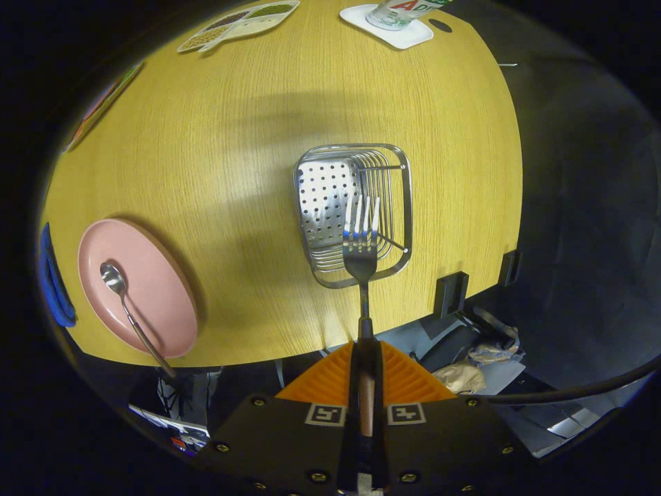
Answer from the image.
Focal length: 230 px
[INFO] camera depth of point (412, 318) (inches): 13.1
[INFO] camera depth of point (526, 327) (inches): 27.2
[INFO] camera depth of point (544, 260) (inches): 20.7
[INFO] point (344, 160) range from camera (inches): 8.9
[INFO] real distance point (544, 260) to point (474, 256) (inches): 21.5
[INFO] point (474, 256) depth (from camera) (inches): 12.7
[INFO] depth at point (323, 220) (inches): 9.4
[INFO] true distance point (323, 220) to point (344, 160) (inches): 3.1
